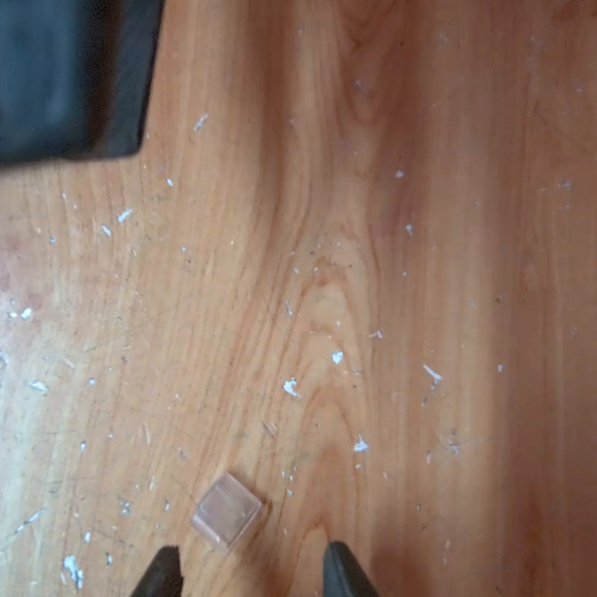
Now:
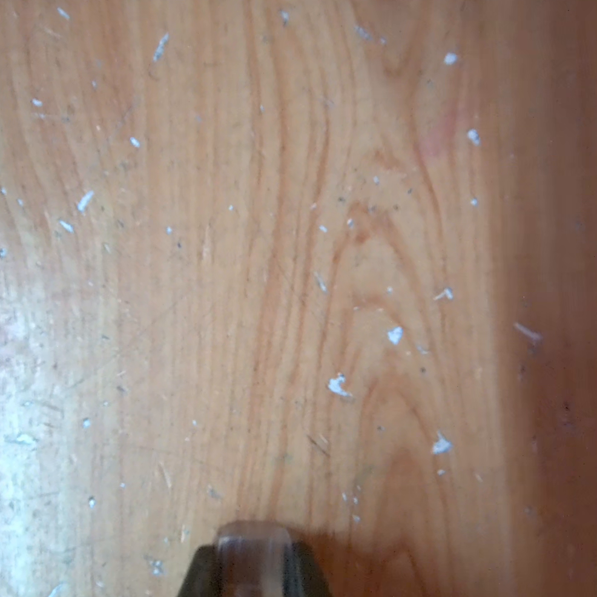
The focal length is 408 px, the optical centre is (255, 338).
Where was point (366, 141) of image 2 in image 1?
[335, 217]
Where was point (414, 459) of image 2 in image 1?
[339, 453]
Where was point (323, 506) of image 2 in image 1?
[265, 479]
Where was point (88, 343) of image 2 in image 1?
[105, 320]
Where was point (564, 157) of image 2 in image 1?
[469, 256]
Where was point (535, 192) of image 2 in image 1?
[447, 275]
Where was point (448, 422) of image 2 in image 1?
[368, 429]
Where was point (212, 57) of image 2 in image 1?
[236, 137]
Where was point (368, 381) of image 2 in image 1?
[313, 387]
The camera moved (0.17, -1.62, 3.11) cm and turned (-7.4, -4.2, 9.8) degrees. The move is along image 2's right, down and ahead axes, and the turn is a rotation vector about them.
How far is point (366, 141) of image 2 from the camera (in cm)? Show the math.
Same point in image 1: (335, 217)
Lens distortion: small, but non-square pixels can throw off triangulation
Depth ≈ 10.1 cm
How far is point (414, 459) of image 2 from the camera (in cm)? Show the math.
Same point in image 1: (339, 453)
Lens distortion: small, but non-square pixels can throw off triangulation
Depth ≈ 10.0 cm
